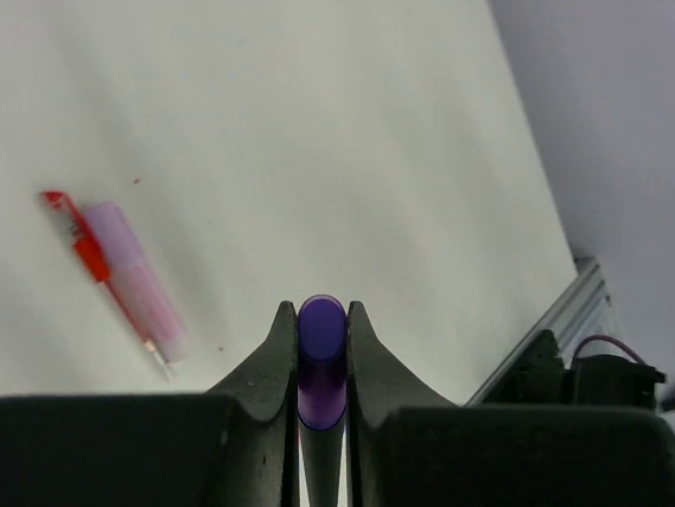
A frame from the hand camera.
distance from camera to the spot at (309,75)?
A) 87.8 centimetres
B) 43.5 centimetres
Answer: B
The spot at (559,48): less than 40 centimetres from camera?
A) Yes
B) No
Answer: B
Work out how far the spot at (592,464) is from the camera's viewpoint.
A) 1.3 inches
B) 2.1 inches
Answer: A
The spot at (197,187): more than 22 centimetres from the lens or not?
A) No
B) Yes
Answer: B
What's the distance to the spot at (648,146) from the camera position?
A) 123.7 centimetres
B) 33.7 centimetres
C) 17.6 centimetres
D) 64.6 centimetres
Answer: D
